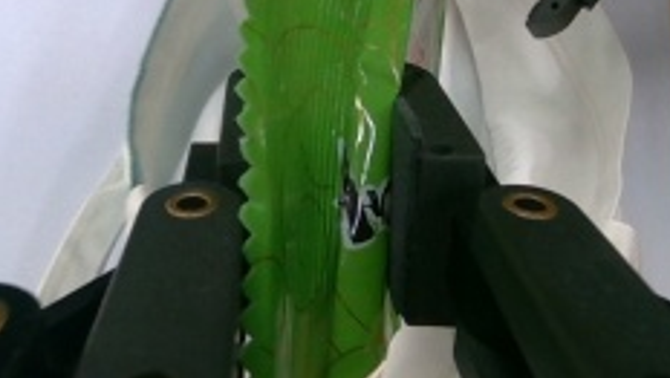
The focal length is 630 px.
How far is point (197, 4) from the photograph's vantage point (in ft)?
0.884

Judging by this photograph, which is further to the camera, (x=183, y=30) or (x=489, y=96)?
(x=489, y=96)

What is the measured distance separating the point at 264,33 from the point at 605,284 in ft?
0.168

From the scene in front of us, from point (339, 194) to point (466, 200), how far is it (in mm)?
19

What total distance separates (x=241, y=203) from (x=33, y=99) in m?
0.336

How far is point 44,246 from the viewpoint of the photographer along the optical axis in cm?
33.0

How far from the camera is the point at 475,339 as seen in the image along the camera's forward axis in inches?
3.34

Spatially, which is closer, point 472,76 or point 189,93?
point 189,93

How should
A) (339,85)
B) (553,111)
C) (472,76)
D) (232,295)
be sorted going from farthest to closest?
1. (472,76)
2. (553,111)
3. (339,85)
4. (232,295)

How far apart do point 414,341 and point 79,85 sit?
0.250 meters

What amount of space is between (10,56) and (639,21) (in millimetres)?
400

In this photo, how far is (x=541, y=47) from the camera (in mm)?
325

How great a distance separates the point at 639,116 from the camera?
373mm

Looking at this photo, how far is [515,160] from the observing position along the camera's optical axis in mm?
315

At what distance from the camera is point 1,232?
332 mm

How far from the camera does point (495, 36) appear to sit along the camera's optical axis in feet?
1.121

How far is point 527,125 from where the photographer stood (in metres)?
0.324

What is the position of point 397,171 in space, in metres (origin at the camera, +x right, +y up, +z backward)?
(0.009, 0.003, -0.094)

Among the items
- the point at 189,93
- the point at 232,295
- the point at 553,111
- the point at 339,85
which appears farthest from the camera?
the point at 553,111

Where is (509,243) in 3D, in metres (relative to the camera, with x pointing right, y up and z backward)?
(0.020, -0.006, -0.074)

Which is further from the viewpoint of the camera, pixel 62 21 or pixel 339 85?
pixel 62 21

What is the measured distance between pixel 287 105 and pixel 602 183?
9.03 inches

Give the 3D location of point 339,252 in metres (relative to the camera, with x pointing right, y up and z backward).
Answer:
(0.000, -0.009, -0.097)
